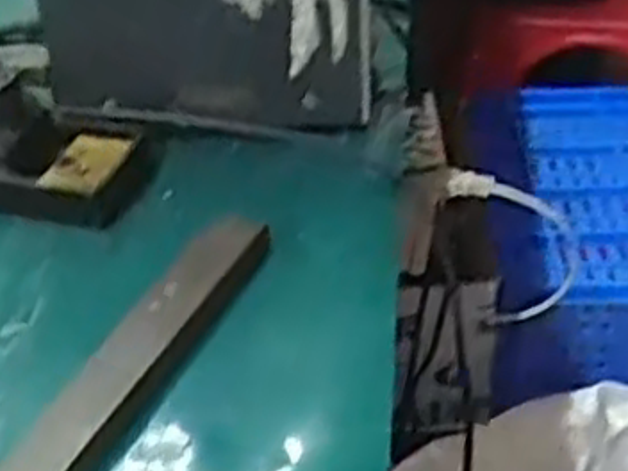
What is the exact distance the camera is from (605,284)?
1093 millimetres

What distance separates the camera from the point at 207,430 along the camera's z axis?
502 millimetres

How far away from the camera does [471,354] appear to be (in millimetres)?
1113

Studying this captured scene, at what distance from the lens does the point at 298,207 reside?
2.079 ft

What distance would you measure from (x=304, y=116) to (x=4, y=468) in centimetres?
30.2

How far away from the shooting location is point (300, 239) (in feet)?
2.042

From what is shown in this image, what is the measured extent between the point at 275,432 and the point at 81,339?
0.112 metres

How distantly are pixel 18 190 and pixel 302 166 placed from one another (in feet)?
0.524

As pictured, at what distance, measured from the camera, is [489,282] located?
42.68 inches

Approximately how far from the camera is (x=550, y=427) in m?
0.959

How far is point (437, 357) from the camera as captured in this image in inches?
43.86

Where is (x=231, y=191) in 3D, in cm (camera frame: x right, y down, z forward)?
(-4.5, -2.4, 63.6)

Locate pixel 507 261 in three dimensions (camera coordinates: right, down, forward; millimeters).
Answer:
(174, 24, 1101)

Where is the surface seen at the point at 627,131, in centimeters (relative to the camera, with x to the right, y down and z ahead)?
(32.8, -10.9, 131.2)

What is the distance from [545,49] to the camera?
152.0cm

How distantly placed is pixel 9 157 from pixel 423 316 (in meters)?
0.539

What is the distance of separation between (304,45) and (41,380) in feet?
0.818

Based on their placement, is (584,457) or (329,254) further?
(584,457)

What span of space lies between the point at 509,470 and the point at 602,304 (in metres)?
0.215
